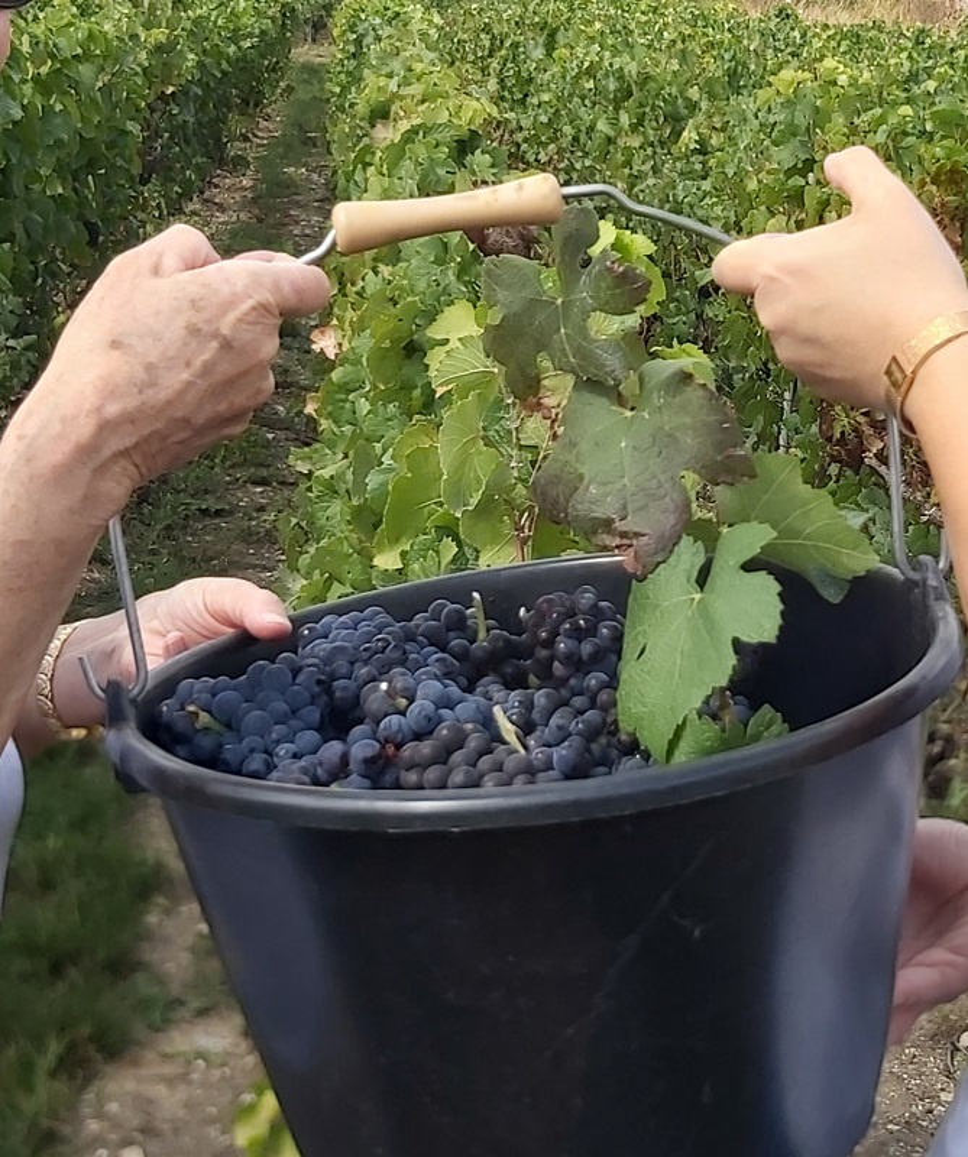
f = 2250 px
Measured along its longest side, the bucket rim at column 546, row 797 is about 29.4 centimeters.
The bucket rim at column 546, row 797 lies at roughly 78.0 centimeters from the camera.
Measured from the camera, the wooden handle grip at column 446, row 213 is 89.3 centimeters away.
